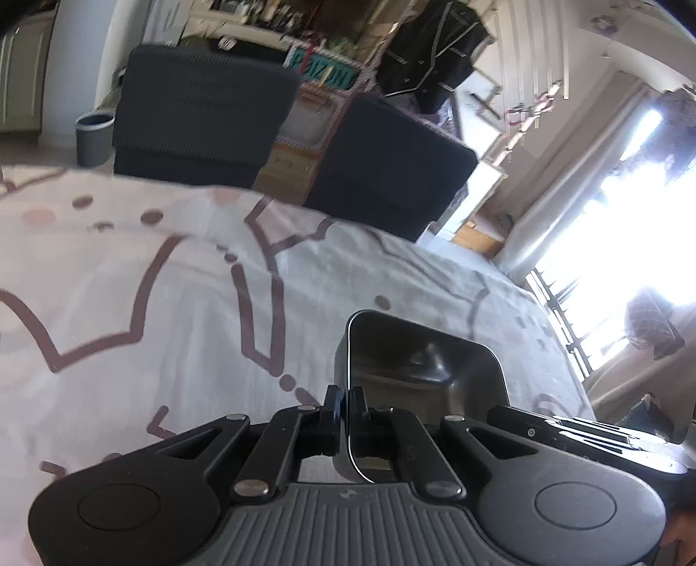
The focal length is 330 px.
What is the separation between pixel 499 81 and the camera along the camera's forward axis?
142.4 cm

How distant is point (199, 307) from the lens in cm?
24.7

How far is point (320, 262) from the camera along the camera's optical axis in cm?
34.7

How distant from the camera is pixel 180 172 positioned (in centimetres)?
64.9

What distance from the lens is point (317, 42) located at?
1.27 metres

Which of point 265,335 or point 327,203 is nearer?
point 265,335

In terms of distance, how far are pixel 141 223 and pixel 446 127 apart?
1.96 m

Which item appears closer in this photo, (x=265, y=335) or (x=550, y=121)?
(x=265, y=335)

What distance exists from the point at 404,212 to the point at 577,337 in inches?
83.10

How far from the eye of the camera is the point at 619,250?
1.84 metres

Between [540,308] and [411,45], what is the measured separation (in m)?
1.52

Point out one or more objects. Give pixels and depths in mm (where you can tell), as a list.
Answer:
- bright window [631, 218]
- square steel tray [435, 370]: 227 mm
- patterned tablecloth [152, 305]: 226 mm

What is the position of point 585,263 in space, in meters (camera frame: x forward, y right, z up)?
(2.167, 2.005, 0.467)

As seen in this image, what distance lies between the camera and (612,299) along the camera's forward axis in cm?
188.6

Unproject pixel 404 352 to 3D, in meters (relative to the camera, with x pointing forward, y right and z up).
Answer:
(0.217, 0.039, -0.023)

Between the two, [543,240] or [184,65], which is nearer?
[184,65]

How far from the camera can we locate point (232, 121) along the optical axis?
590mm

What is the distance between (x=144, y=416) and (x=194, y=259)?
15.1cm
